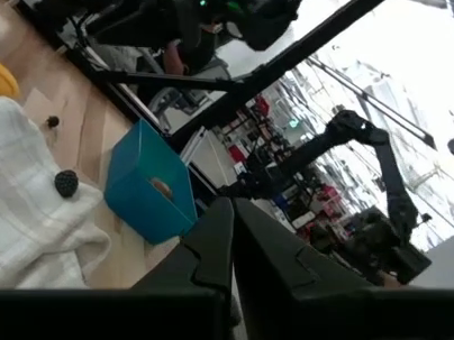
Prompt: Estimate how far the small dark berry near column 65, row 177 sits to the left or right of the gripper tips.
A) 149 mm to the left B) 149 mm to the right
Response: A) 149 mm to the left

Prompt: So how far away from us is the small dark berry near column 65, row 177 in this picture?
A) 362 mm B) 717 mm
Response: A) 362 mm

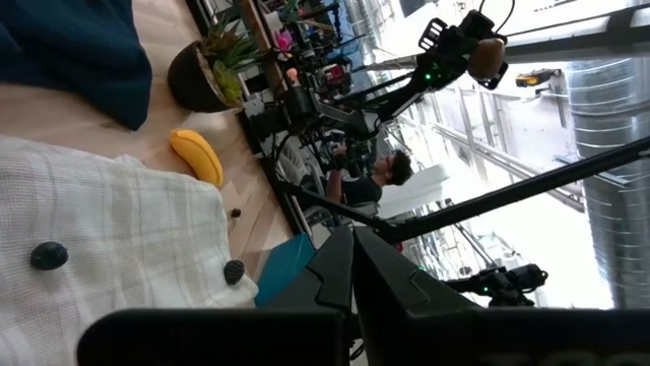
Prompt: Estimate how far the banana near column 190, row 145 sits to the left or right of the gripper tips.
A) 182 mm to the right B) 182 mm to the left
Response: B) 182 mm to the left

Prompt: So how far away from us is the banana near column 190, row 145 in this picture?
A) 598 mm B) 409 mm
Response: B) 409 mm

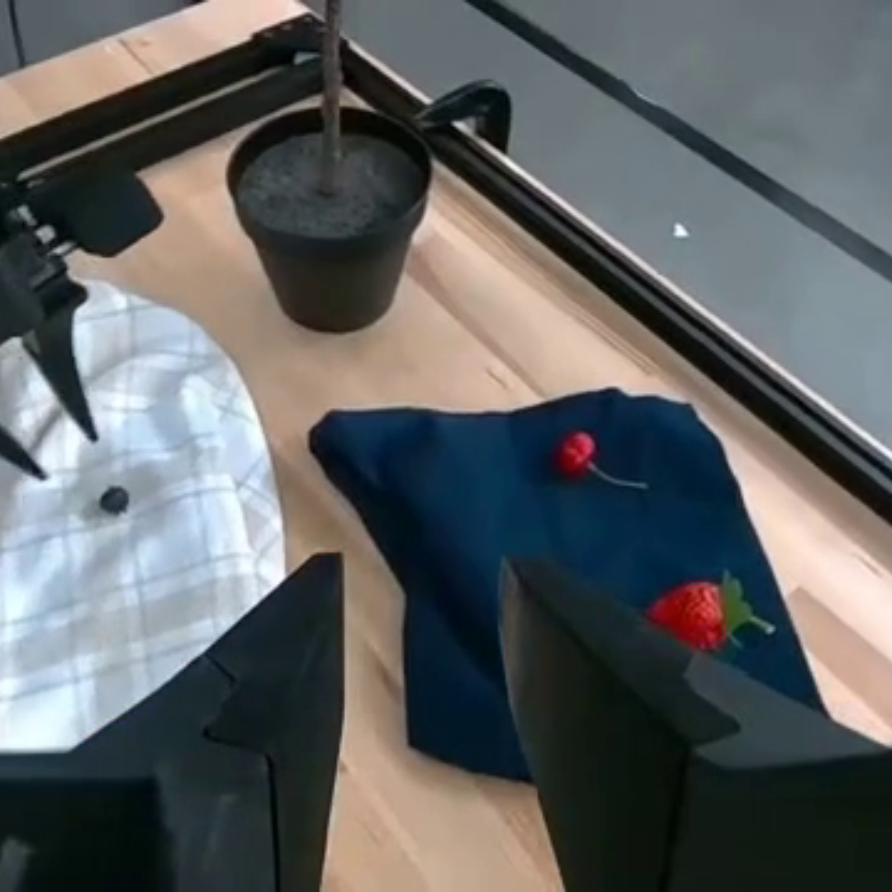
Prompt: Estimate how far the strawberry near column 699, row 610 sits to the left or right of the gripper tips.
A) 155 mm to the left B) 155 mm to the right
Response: B) 155 mm to the right

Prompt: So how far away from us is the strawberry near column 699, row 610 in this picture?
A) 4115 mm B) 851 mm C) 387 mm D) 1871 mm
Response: C) 387 mm

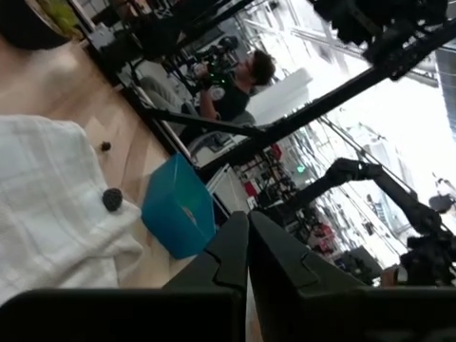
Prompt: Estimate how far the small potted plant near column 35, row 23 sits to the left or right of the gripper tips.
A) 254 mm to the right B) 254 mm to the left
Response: B) 254 mm to the left

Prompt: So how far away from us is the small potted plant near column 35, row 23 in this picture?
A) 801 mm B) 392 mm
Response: B) 392 mm

